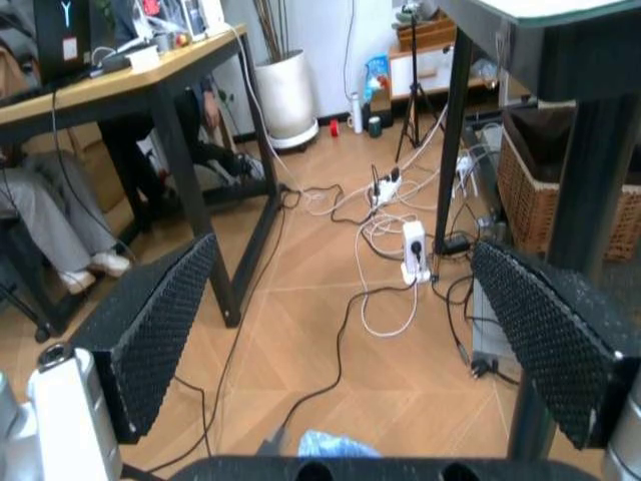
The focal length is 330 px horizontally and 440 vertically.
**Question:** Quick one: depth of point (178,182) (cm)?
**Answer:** 100.5 cm.

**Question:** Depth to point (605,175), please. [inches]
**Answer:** 10.8 in.

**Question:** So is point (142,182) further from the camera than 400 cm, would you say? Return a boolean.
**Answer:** False

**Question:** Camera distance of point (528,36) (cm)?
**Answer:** 22.3 cm.

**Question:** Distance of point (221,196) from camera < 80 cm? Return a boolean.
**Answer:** False

